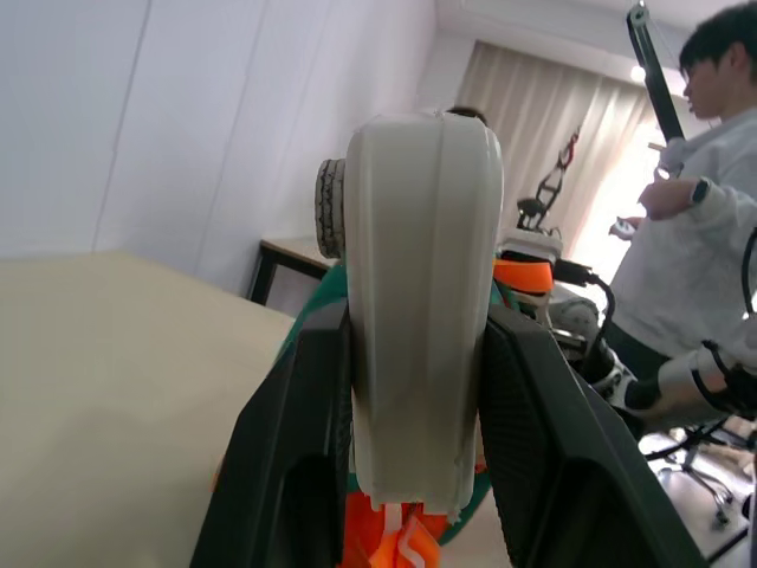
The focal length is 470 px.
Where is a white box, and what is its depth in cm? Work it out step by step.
Pixel: (419, 297)
Endpoints: (349, 308), (485, 320)
Apparent size = sqrt((485 - 349)^2 + (320 - 308)^2) = 137 px
Real size ≈ 2.4 cm
Depth = focal length * real size / apparent size = 470 * 2.4 / 137 = 8.2 cm
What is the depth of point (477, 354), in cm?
8.4
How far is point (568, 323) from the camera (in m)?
0.39
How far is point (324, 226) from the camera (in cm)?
9.6
